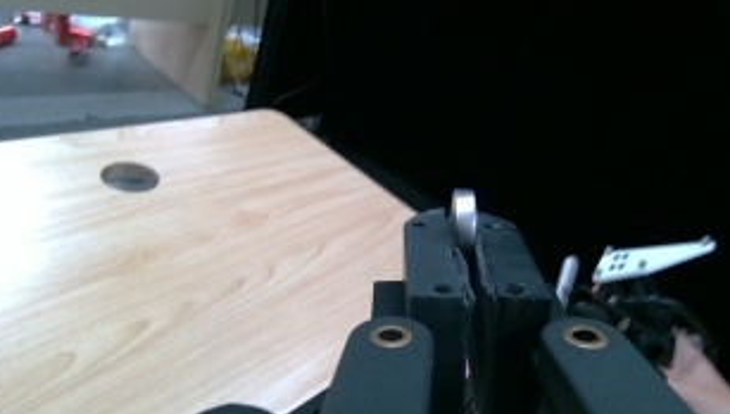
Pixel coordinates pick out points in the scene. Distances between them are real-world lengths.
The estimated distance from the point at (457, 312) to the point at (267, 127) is 61.8 cm.
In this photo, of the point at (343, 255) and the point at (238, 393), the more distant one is the point at (343, 255).
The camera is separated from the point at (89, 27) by 228.6 cm.
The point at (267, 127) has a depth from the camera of 67.0 cm.
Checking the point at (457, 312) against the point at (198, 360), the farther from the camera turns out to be the point at (198, 360).
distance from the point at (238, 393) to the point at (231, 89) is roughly 206.2 cm
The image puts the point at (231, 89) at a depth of 225.7 cm.
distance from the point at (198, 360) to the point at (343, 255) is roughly 18.0 cm
